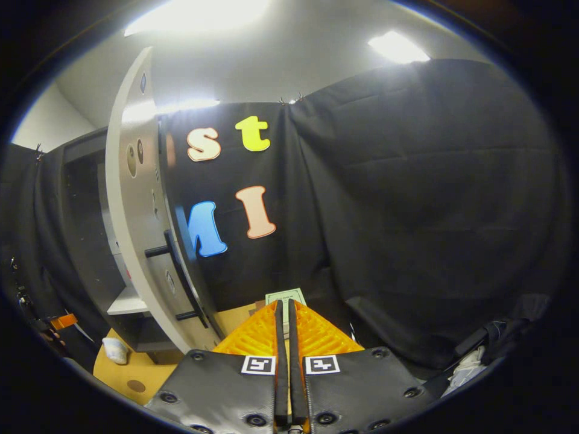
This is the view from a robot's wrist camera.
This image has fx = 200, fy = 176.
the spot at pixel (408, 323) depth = 75.6 centimeters.
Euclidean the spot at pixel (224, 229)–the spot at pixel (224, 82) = 118.9 centimeters.
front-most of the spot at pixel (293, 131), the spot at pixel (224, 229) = The spot at pixel (224, 229).
